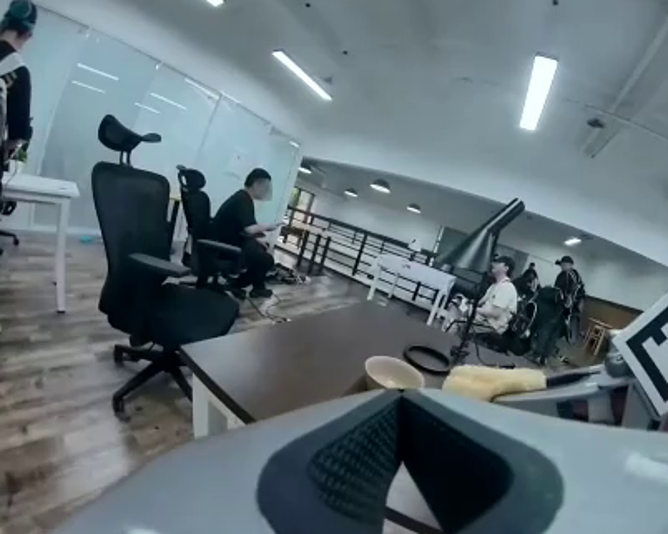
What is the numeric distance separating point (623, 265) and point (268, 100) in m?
7.218

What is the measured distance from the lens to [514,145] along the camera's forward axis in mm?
2842

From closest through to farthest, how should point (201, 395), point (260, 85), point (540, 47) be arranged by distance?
point (201, 395) < point (540, 47) < point (260, 85)

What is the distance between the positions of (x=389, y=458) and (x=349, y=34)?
440.6 cm

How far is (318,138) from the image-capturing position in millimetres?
4771

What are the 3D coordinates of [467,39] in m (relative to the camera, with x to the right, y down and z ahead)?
(1.406, -2.749, 2.047)

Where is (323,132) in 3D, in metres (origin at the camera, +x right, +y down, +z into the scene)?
(-0.300, -2.652, 4.685)

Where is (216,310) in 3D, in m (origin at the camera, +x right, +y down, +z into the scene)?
(-0.579, 0.209, 1.225)

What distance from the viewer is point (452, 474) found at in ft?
0.204

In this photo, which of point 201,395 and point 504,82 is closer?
point 201,395

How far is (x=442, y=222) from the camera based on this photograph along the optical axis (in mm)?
4443

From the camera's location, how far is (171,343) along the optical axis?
91.3 centimetres

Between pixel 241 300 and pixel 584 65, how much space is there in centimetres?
431.1

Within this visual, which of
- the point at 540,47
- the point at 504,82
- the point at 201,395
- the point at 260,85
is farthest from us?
the point at 260,85

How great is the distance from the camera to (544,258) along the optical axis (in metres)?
3.680

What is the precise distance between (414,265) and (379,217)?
2235 millimetres

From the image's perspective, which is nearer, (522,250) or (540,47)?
(540,47)

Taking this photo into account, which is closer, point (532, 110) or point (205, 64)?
point (532, 110)

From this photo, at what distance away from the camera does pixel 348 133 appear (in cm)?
437.7

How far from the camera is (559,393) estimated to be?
0.134 m

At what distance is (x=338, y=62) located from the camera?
144.95 inches

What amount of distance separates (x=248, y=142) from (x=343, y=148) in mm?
1697

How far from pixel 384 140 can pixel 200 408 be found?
447.9cm
